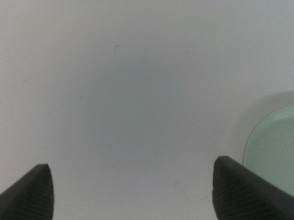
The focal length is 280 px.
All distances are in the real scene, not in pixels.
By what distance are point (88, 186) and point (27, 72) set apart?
0.203 m

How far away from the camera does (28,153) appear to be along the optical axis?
1.288 ft

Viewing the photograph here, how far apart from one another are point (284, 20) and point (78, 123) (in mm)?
378

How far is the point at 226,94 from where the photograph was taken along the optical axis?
0.435 m

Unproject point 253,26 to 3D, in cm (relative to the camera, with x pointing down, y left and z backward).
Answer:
(-13.8, -17.6, -47.1)

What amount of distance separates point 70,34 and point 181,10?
0.625 ft

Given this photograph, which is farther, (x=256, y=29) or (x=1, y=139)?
(x=256, y=29)

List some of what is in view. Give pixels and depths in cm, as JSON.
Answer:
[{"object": "green bowl", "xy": [290, 152], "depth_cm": 40.7}]

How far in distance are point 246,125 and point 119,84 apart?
200mm

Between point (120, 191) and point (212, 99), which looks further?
point (212, 99)

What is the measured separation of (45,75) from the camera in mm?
428

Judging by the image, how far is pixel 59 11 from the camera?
1.514 ft

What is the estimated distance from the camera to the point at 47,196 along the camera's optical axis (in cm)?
10.5

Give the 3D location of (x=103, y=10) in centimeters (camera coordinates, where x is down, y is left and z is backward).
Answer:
(-16.9, 7.3, -46.6)

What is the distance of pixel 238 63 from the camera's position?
451mm

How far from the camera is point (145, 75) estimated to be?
1.433ft

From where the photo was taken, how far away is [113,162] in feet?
1.297

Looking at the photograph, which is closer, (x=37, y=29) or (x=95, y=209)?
(x=95, y=209)
